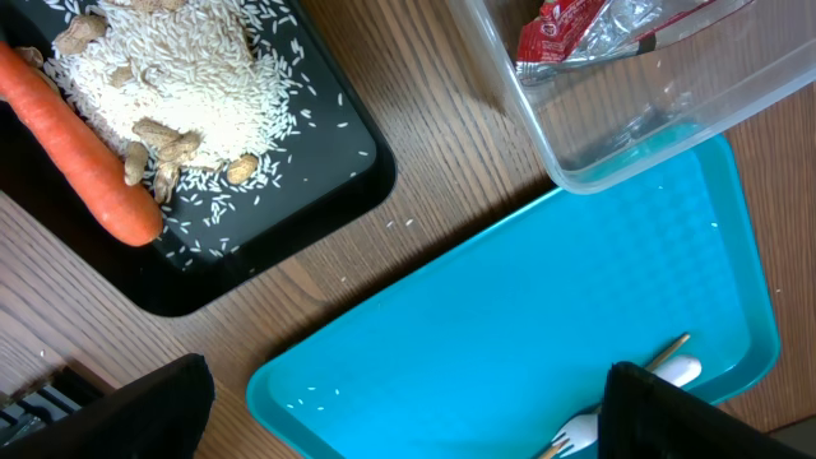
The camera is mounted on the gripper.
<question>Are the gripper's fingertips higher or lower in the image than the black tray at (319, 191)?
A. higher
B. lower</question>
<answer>B. lower</answer>
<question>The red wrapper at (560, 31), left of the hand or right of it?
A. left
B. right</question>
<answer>B. right</answer>
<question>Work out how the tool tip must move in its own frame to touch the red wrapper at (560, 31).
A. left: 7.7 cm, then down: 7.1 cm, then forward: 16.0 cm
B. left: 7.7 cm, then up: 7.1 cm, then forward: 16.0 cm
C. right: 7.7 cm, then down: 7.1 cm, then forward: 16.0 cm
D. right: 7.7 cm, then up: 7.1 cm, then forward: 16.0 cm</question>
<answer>D. right: 7.7 cm, then up: 7.1 cm, then forward: 16.0 cm</answer>
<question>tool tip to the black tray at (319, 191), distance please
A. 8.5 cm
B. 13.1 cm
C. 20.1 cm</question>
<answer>C. 20.1 cm</answer>
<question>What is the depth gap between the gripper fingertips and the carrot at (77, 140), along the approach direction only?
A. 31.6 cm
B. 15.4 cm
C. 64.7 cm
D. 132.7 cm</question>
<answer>B. 15.4 cm</answer>
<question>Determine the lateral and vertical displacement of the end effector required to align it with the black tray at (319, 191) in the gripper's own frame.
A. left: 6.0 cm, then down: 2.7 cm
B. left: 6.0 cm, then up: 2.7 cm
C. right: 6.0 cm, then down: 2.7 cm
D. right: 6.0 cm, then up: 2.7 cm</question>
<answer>A. left: 6.0 cm, then down: 2.7 cm</answer>
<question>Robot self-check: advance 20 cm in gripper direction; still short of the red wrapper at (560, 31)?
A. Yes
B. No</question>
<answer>B. No</answer>
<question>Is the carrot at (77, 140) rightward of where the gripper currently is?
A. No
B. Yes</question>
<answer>A. No</answer>
